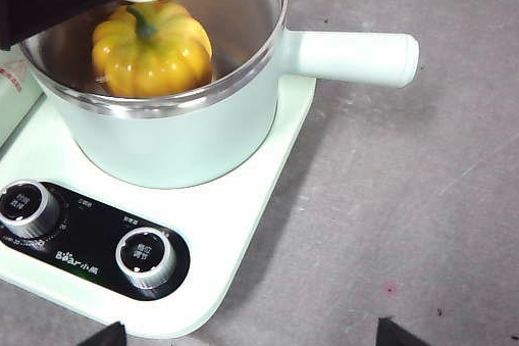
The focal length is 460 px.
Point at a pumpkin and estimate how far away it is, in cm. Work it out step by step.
Position in the image: (153, 48)
Opposite edges: (92, 57), (210, 42)
Apparent span = √((210 − 92)² + (57 − 42)²) = 119 px
Actual span ≈ 8.0 cm
Depth = focal length × actual span / apparent span = 460 × 8.0 / 119 = 30.9 cm
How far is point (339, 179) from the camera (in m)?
0.38
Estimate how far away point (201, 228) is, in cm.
30.4
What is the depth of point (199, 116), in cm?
25.1
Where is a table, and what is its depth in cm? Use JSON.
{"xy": [447, 206], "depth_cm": 37.2}
